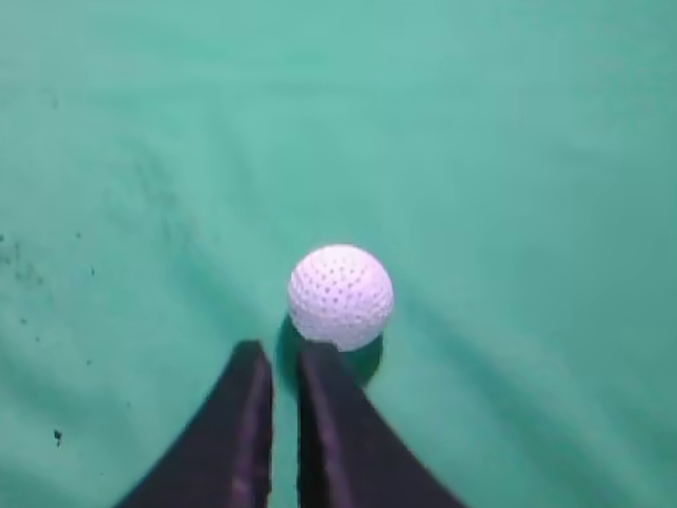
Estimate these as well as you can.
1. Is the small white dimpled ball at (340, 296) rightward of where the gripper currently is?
yes
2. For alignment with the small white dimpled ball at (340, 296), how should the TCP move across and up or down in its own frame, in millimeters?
25 right, then 77 down
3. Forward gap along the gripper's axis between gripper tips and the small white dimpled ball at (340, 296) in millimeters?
127
